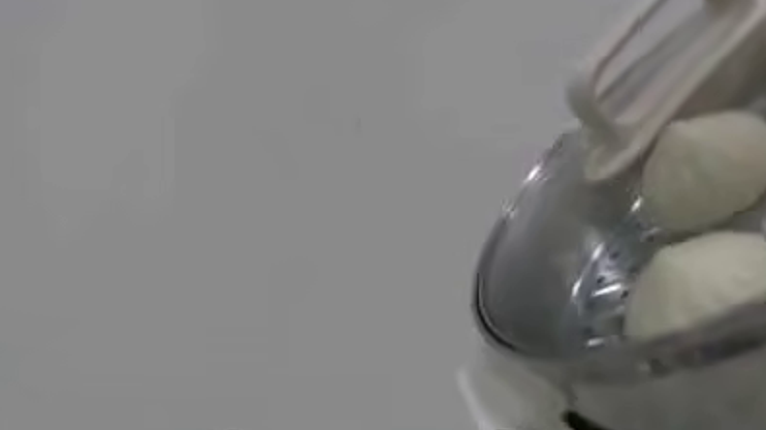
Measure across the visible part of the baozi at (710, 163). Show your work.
Physical size ~ 5.6 cm
Edges: (701, 116), (722, 217)
Apparent size = sqrt((722 - 701)**2 + (217 - 116)**2) = 103 px
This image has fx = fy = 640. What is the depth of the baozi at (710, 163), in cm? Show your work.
Distance from the camera = focal length * physical size / apparent size = 640 * 5.6 / 103 = 34.8 cm
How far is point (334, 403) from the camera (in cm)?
61.5
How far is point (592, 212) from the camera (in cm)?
40.2
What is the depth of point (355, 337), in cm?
60.3
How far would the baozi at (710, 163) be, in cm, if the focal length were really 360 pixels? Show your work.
Distance from the camera = focal length * physical size / apparent size = 360 * 5.6 / 103 = 19.6 cm
